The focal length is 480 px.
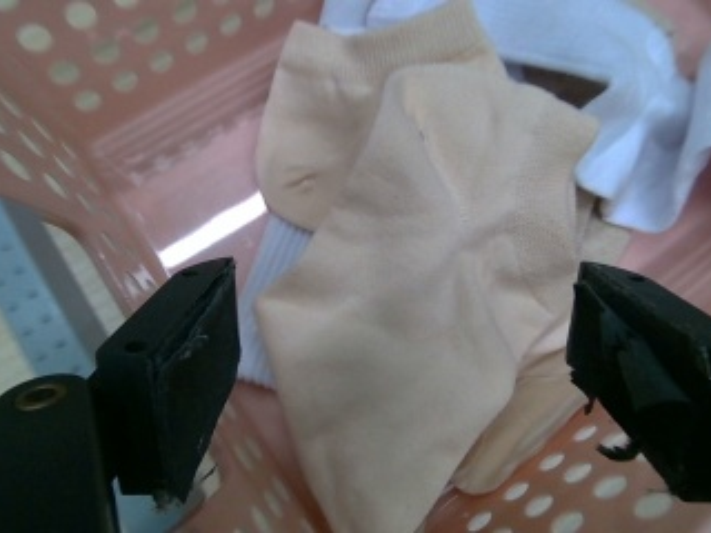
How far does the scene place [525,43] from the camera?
0.537 feet

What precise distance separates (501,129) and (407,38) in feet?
0.143

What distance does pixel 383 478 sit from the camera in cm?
14.3

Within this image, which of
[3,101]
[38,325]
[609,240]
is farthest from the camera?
[609,240]

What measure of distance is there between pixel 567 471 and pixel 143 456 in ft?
0.412

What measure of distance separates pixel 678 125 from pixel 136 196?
211 mm

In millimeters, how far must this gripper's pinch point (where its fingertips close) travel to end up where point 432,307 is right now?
42

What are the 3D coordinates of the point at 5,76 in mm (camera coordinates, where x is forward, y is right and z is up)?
(143, -104, 57)

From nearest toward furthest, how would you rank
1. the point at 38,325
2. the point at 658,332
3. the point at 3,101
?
1. the point at 658,332
2. the point at 38,325
3. the point at 3,101

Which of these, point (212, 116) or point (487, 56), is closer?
point (487, 56)

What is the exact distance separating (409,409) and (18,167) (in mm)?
124

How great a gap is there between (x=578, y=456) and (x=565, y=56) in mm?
128

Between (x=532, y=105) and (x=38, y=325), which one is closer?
(x=38, y=325)

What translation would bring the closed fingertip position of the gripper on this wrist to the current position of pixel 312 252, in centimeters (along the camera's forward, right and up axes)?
(4.1, -2.5, 1.1)

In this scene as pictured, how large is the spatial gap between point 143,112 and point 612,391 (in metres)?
0.186

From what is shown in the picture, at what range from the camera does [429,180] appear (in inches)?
5.83

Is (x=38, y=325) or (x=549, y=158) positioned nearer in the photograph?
(x=38, y=325)

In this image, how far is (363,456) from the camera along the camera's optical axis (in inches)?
5.74

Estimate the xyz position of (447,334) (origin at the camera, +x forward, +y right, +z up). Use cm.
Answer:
(15.1, 2.9, -2.1)

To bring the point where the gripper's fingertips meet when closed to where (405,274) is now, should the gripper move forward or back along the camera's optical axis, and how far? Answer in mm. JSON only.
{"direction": "forward", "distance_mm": 38}

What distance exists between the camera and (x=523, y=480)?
155mm

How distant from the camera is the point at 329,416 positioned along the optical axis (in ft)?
0.490

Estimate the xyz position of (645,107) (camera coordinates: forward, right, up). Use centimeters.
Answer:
(17.1, 10.5, 5.7)

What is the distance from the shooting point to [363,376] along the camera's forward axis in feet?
0.489

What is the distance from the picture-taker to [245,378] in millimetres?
167

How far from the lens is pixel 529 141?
154 millimetres

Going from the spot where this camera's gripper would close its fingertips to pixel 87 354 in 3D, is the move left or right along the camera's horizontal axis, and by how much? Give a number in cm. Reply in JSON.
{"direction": "left", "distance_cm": 6.5}
